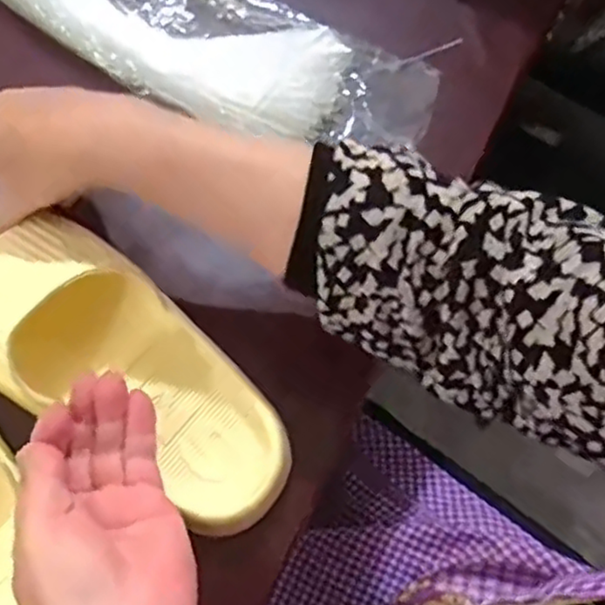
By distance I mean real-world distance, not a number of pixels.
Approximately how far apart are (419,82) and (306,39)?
8.7cm

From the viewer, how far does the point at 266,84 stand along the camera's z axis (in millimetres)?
481

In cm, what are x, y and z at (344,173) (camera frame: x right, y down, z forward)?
(2.0, -6.2, 33.4)

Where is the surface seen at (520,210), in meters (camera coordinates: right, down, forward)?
(0.097, -0.041, 0.316)

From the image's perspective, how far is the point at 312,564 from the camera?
58.5cm

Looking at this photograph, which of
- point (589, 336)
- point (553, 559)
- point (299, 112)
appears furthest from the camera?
point (553, 559)

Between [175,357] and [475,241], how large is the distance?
0.596ft

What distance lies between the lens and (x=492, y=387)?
342 millimetres

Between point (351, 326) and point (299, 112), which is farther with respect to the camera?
point (299, 112)

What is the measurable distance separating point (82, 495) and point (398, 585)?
316 millimetres

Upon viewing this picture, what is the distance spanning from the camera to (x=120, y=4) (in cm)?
51.1

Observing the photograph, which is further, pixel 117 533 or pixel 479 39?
pixel 479 39

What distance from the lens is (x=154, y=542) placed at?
0.319 meters

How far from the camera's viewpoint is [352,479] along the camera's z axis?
24.82 inches

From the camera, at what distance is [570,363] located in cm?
28.7

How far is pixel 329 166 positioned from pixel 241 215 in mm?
53

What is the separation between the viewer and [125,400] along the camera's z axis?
0.351 meters

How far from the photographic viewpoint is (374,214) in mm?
326

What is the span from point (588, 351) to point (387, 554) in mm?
353

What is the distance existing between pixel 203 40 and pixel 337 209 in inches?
9.28

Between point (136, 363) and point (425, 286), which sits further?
point (136, 363)

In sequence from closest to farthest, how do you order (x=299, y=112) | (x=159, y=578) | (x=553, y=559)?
(x=159, y=578) < (x=299, y=112) < (x=553, y=559)

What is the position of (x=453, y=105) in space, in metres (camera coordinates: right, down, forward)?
(0.117, -0.153, 0.544)
